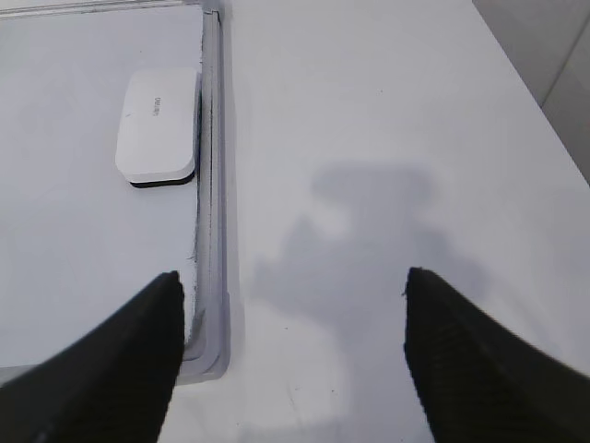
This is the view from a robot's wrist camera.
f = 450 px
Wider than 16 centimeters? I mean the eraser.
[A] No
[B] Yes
A
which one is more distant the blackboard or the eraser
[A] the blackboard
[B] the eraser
B
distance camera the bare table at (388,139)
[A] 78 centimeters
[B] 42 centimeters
B
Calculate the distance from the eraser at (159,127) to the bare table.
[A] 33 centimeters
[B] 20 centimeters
B
